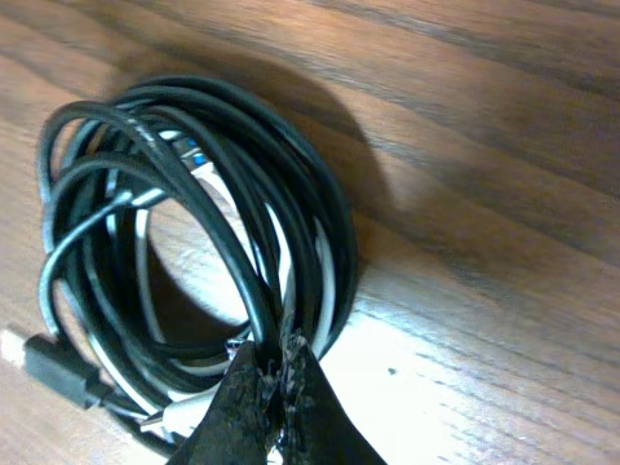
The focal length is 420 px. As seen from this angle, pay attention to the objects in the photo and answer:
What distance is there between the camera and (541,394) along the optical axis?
0.11 meters

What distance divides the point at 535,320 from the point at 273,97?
91 mm

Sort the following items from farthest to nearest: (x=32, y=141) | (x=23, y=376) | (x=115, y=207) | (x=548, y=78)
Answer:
(x=23, y=376) > (x=32, y=141) > (x=115, y=207) > (x=548, y=78)

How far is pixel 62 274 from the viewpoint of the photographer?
128mm

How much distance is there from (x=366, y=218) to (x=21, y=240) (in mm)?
140

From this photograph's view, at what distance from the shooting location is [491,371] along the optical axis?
116 millimetres

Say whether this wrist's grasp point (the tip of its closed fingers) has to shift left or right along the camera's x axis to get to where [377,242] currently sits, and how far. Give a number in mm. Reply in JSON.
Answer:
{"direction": "right", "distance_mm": 28}

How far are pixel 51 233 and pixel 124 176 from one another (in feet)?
0.11

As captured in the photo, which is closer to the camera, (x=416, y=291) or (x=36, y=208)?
(x=416, y=291)

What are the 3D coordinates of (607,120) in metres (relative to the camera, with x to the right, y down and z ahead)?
(0.066, -0.025, 0.099)

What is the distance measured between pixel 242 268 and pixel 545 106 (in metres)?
0.08

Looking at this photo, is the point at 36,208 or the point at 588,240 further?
the point at 36,208

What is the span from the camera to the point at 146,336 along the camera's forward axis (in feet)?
0.44

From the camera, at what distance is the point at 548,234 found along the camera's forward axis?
10.6 centimetres

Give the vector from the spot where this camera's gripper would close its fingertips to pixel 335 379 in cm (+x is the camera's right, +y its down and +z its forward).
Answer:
(1.7, 1.0, 3.5)

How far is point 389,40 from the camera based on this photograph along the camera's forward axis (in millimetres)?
109

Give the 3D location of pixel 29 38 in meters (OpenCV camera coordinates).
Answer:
(-0.103, -0.071, 0.142)

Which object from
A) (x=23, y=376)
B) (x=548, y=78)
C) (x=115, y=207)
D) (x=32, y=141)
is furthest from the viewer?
(x=23, y=376)

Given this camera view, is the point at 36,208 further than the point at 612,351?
Yes

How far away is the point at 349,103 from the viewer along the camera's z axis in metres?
0.11

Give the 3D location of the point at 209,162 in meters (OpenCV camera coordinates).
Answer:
(-0.026, -0.018, 0.107)

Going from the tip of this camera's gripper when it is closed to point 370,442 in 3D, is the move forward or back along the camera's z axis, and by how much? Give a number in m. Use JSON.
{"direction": "back", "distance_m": 0.036}

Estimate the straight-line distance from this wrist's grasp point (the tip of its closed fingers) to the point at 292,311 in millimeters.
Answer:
20

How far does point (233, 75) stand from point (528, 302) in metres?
0.10

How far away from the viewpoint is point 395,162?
11.3 cm

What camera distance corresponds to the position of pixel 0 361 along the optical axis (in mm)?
177

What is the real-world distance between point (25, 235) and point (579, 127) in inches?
7.39
